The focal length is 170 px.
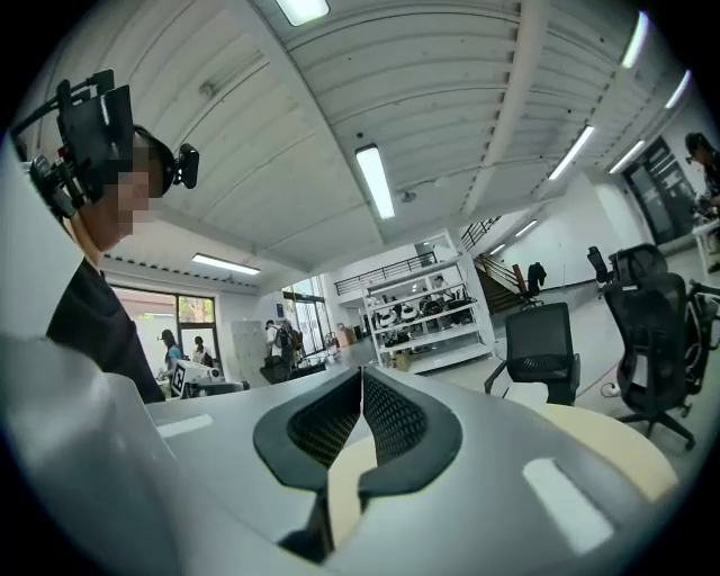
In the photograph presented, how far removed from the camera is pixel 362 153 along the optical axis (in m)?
1.184

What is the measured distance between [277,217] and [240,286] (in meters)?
2.934

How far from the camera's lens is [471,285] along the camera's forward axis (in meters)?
2.869

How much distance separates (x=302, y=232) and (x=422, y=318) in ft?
8.214

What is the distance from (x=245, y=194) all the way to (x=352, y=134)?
1318mm

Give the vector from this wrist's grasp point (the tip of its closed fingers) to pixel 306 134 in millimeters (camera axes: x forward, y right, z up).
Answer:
(1063, -488, 1374)

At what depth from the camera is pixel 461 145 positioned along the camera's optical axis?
5.109 ft

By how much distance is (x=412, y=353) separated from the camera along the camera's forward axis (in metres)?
3.400

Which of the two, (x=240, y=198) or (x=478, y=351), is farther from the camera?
(x=478, y=351)

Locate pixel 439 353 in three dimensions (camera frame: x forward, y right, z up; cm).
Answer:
(309.5, 155.7, -143.4)

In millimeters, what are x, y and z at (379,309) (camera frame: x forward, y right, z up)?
(3085, 321, -499)

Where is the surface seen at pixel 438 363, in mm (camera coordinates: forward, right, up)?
(2648, 1329, -1421)

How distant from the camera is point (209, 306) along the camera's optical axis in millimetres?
3215

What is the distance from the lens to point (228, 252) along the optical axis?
8.266ft

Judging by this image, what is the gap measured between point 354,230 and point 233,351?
11.729 feet

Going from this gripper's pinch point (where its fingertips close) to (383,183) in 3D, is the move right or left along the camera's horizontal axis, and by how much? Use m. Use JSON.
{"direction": "right", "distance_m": 0.219}

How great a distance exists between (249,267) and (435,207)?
3.562 metres

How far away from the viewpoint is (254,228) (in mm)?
2168

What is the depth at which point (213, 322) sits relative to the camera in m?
3.200

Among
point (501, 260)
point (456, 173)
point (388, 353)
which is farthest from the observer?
point (501, 260)

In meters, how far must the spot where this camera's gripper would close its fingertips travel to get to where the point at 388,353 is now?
3.619

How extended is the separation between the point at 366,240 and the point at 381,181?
6.555ft

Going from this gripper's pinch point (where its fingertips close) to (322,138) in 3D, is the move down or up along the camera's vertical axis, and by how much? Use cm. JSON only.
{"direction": "up", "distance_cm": 124.8}

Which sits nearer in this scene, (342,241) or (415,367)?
(415,367)

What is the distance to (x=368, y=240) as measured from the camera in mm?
3561

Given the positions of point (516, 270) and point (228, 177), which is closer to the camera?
point (228, 177)

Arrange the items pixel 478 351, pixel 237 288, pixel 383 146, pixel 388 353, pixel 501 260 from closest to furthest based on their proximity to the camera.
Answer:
pixel 383 146 → pixel 478 351 → pixel 388 353 → pixel 237 288 → pixel 501 260
